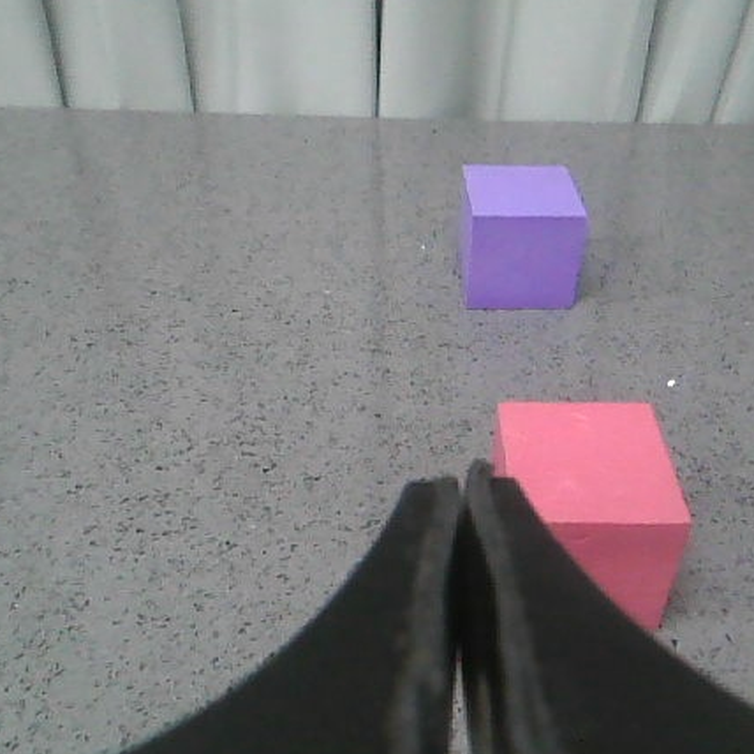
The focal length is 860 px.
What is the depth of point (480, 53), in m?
0.683
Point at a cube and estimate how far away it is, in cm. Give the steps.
Location: (522, 215)
Edge pixels: (524, 166), (524, 307)
Apparent size = 307 - 166 = 141 px
True size ≈ 8.0 cm
Distance = focal length · true size / apparent size = 860 · 8.0 / 141 = 48.8 cm
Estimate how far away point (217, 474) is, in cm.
37.2
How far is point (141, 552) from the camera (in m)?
0.338
